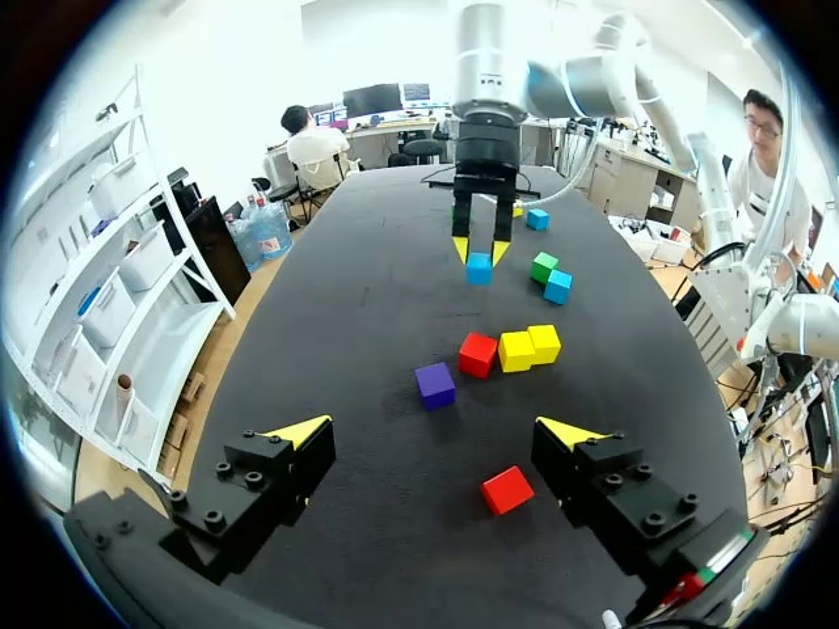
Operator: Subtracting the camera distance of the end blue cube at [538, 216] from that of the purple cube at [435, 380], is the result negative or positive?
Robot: negative
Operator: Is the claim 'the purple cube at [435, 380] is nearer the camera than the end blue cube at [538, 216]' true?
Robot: yes
